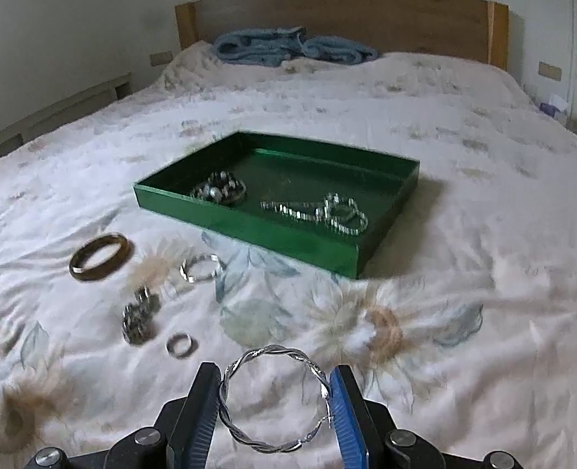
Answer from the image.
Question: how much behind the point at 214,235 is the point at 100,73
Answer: 1392 millimetres

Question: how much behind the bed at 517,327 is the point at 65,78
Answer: 1259 millimetres

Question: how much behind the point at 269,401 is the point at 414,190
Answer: 213 millimetres

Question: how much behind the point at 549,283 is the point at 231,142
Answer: 288 millimetres

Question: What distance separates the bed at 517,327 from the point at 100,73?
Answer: 2314 millimetres

